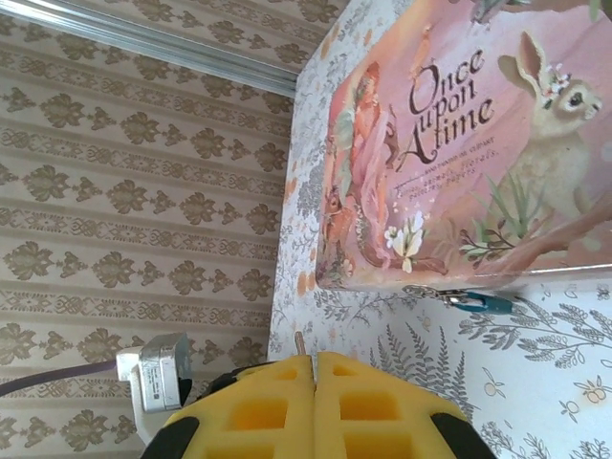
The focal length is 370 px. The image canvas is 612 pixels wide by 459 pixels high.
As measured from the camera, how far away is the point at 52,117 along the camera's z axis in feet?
2.26

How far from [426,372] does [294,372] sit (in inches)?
9.78

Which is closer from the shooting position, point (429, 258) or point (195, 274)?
point (429, 258)

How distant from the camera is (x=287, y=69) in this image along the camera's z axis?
32.79 inches

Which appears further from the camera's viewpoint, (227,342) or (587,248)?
(227,342)

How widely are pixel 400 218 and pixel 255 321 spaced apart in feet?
2.04

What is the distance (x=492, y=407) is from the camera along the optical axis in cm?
23.4

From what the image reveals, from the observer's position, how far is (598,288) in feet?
0.62

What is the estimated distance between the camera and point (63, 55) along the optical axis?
2.319ft

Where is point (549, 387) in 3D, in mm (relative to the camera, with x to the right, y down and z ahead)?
(132, 87, 203)

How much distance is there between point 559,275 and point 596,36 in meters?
0.08

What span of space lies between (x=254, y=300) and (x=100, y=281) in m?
0.29

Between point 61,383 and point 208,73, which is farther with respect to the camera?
point 208,73

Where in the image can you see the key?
(301,340)

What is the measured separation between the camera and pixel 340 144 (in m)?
0.30

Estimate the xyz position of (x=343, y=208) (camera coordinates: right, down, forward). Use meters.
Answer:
(0.026, -0.015, 0.281)

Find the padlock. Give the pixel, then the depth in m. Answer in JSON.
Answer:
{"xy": [478, 302], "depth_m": 0.208}

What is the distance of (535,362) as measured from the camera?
0.697ft

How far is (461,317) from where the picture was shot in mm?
270
